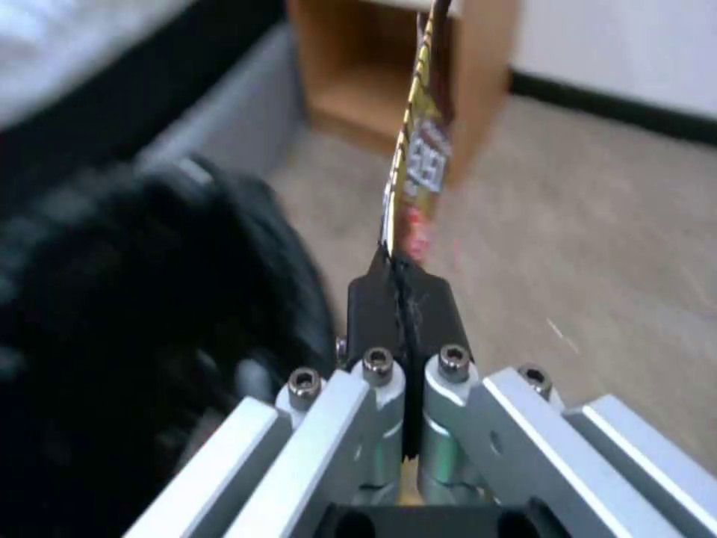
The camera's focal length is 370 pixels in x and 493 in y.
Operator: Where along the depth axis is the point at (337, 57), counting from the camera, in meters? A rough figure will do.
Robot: Its depth is about 0.91 meters.
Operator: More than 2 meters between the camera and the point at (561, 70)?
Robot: no
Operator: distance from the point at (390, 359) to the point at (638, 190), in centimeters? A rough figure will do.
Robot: My estimate is 84 centimeters.
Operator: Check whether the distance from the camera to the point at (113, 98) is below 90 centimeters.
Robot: yes
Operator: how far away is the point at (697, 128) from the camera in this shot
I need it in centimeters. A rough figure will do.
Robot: About 74 centimeters from the camera.
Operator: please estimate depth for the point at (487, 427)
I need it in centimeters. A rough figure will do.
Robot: The depth is 8 centimeters.
